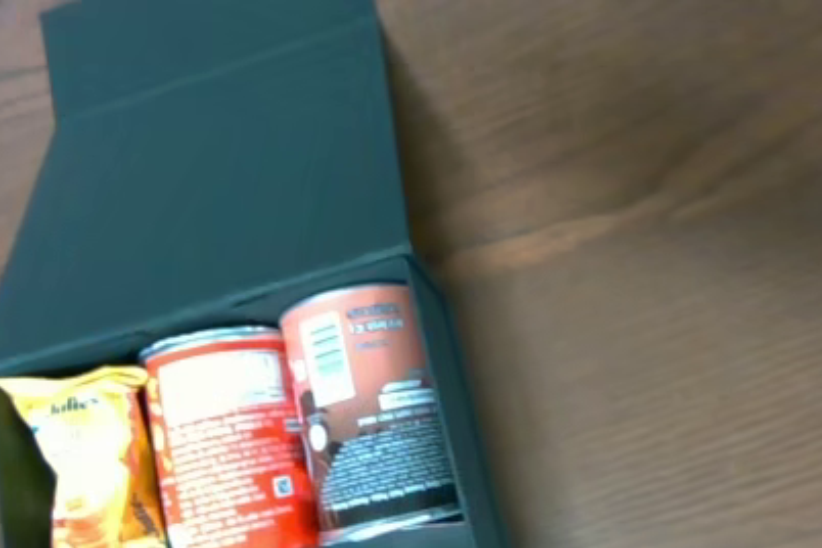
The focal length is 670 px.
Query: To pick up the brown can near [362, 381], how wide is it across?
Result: 56 mm
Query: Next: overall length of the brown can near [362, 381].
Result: 99 mm
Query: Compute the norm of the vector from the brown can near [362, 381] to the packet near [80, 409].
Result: 121 mm
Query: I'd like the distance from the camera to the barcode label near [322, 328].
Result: 275 mm
